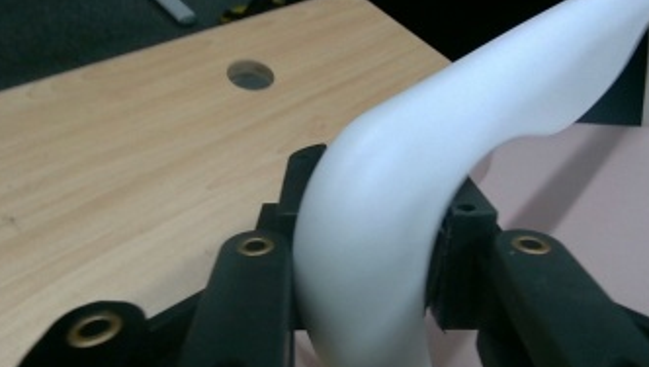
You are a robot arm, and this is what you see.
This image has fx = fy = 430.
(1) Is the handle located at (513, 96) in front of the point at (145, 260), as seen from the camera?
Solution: Yes.
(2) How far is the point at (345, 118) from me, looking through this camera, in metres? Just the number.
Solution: 0.448
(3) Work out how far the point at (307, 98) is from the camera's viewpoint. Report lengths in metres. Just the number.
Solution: 0.455
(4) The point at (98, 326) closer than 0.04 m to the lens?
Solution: No.
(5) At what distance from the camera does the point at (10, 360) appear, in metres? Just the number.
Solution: 0.253
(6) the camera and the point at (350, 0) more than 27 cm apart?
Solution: Yes.
